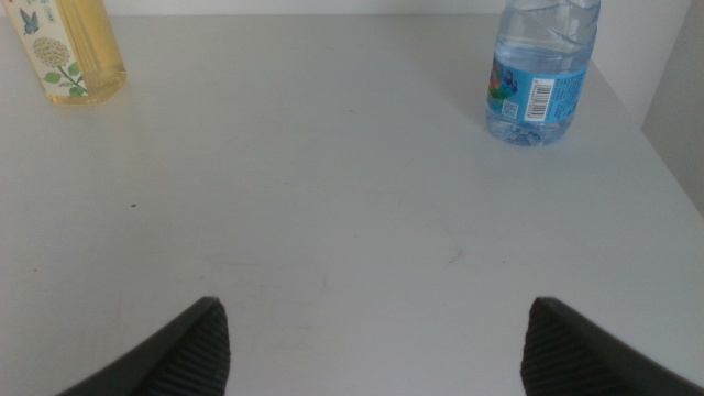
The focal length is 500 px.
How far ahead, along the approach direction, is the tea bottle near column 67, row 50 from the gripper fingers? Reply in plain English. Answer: 12.6 in or so.
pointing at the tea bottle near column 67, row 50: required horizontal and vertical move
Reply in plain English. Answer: Jog 9.4 in to the left and 1.7 in up.
